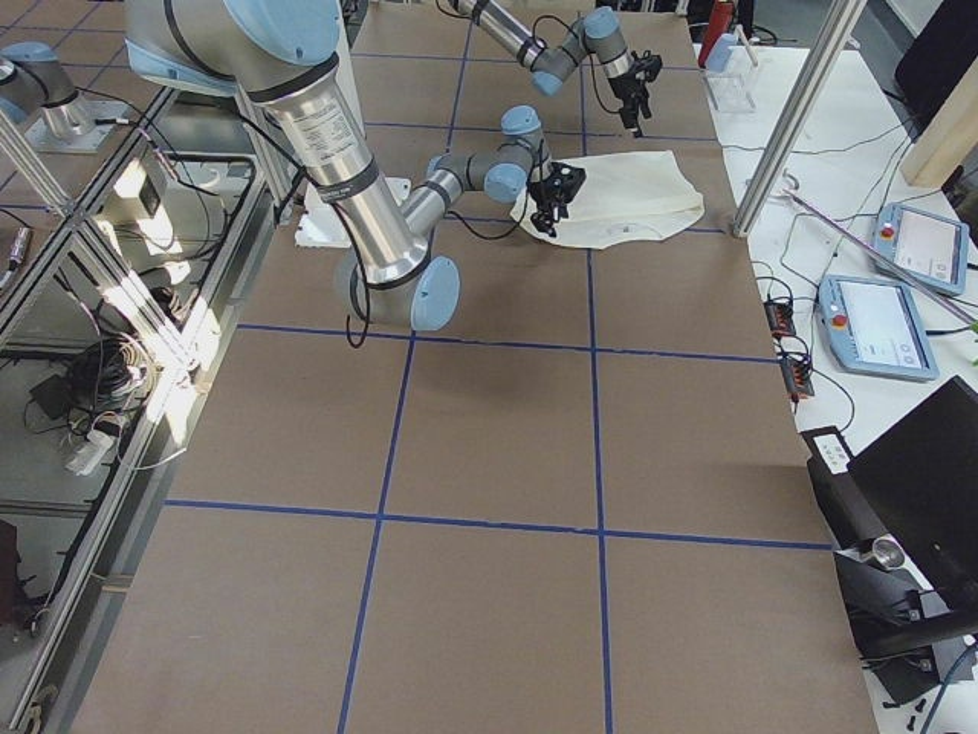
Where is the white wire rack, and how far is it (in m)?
(731, 87), 2.009 m
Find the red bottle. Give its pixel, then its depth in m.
(717, 23), 1.978 m
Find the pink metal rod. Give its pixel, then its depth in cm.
(882, 254), 150.2 cm
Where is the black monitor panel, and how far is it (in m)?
(920, 470), 0.861 m
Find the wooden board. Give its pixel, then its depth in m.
(949, 139), 1.591 m
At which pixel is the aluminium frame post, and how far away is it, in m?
(801, 112), 1.140 m
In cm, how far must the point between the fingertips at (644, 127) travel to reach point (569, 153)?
21.5
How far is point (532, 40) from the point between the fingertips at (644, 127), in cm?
38.4
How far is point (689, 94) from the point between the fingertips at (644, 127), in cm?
41.1
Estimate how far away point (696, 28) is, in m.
2.035
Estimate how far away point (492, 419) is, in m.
1.137
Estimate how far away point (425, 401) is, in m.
1.159
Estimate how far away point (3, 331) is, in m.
1.341
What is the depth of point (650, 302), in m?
1.314
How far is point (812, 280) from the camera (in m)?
1.485
